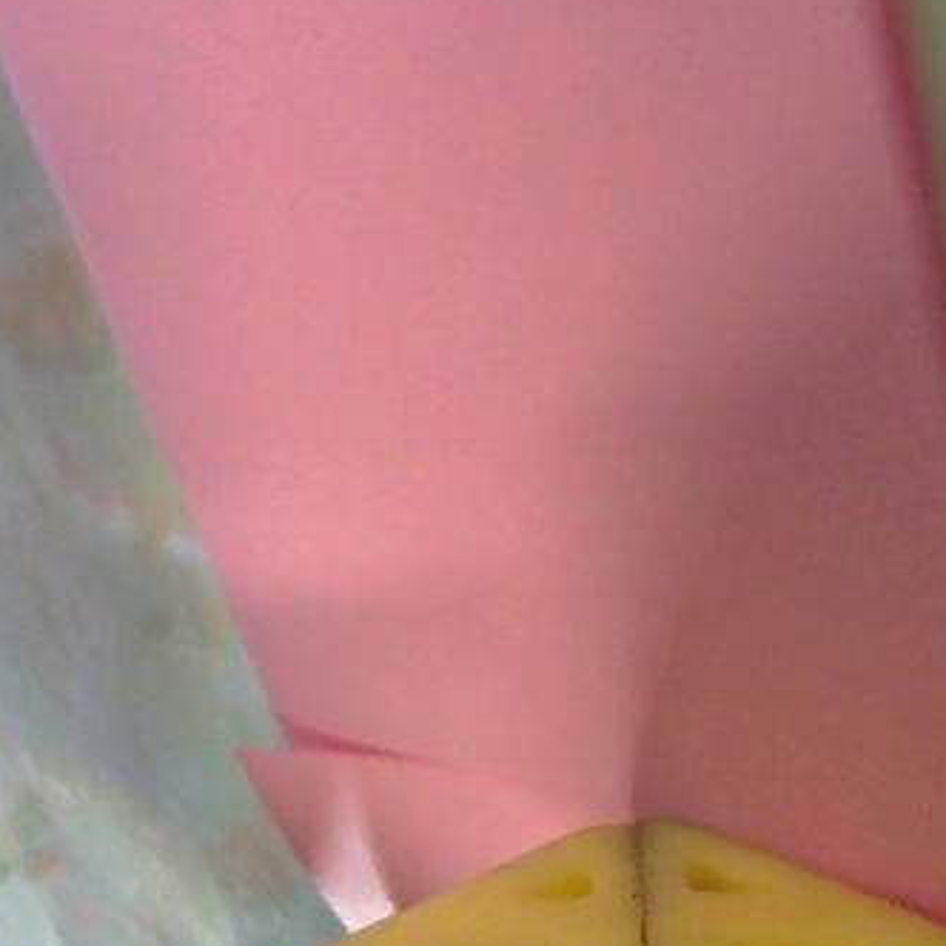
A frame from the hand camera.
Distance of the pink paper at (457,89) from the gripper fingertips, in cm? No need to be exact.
6 centimeters.
